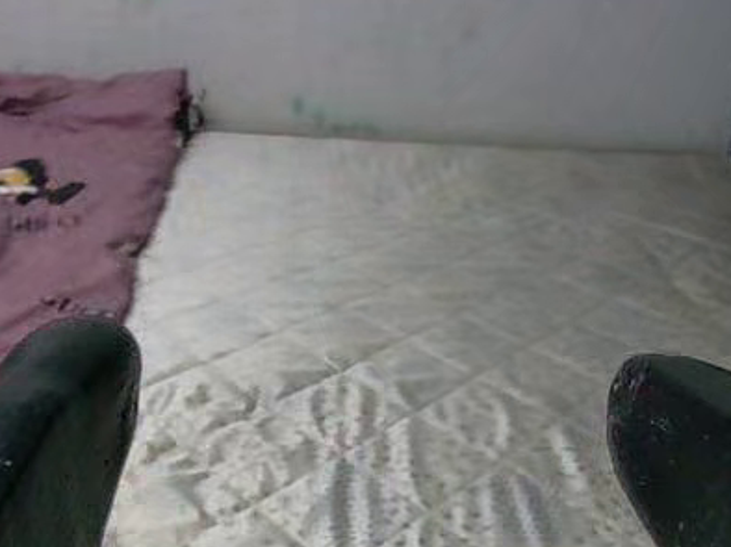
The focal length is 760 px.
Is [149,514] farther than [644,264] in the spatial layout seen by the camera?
No

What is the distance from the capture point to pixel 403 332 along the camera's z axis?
2.761 ft

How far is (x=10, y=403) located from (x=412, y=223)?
1.066m

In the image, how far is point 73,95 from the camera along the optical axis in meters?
1.363

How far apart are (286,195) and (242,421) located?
57.1 centimetres

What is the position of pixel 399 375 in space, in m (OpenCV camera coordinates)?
(0.035, 0.106, 0.766)

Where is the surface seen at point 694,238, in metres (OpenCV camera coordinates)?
(0.494, -0.051, 1.148)

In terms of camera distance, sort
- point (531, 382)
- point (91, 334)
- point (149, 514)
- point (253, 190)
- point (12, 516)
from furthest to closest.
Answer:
point (253, 190)
point (531, 382)
point (149, 514)
point (91, 334)
point (12, 516)

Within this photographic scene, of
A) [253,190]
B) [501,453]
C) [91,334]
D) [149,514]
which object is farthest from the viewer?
[253,190]

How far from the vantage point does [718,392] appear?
81 millimetres

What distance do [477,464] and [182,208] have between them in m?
0.647

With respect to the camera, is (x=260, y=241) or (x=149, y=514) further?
(x=260, y=241)

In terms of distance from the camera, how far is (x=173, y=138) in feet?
4.319

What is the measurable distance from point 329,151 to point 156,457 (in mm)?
868

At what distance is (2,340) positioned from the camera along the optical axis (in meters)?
0.728

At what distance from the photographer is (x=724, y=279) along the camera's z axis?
40.67 inches

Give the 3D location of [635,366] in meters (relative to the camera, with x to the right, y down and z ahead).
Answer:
(0.035, 0.012, 0.097)

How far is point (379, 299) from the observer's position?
2.979 ft

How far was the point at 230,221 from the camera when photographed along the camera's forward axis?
3.556 ft

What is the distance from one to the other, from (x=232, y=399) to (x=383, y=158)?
2.533 feet

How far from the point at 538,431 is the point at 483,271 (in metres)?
0.332

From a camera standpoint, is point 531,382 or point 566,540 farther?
point 531,382

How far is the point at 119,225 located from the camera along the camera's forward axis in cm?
99.3
